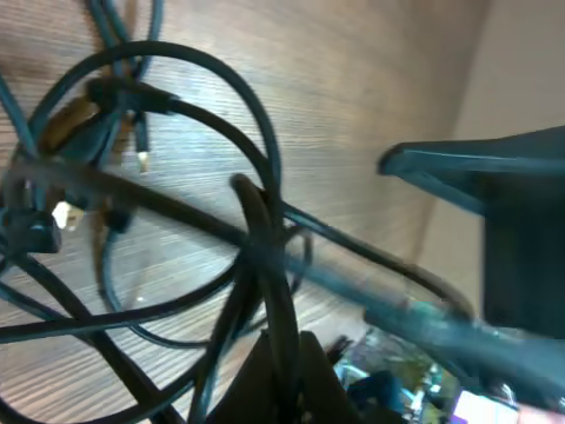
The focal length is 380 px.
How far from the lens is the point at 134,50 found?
201mm

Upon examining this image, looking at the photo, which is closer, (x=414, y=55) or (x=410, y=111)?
(x=414, y=55)

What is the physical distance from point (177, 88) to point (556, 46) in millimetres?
815

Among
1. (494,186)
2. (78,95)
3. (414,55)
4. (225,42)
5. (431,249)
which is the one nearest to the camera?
(494,186)

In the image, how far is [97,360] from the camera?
25.8 cm

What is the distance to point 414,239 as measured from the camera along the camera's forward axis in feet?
2.82

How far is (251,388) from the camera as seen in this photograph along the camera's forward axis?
6.3cm

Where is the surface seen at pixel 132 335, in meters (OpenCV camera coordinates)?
(-0.107, 0.088, 0.275)

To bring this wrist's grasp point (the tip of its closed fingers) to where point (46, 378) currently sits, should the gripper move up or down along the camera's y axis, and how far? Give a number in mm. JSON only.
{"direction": "down", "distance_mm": 67}

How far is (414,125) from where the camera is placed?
623 millimetres

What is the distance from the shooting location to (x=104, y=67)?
0.20m

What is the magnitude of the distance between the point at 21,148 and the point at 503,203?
21.7cm

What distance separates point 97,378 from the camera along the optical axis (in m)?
0.26

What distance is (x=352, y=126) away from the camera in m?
0.45

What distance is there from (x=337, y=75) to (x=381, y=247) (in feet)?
1.25

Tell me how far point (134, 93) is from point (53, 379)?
180 mm

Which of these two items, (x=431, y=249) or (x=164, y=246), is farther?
(x=431, y=249)

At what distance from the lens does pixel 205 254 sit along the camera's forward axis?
311mm

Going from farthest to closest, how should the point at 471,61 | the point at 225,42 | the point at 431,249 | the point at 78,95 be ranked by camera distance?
the point at 431,249, the point at 471,61, the point at 225,42, the point at 78,95

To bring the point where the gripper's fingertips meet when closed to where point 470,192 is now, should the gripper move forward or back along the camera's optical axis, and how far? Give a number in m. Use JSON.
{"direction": "forward", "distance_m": 0.060}

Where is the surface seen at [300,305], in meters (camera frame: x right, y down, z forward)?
(0.024, 0.119, 0.486)

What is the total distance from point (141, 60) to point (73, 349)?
180mm

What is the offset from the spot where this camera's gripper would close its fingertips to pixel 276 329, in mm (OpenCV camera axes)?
(-3, -10, -16)

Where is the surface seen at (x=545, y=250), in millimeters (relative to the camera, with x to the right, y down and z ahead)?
(102, 15, 144)

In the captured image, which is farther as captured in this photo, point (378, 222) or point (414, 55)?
point (378, 222)

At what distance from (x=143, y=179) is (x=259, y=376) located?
20.0 cm

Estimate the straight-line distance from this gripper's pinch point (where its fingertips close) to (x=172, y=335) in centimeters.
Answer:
24.2
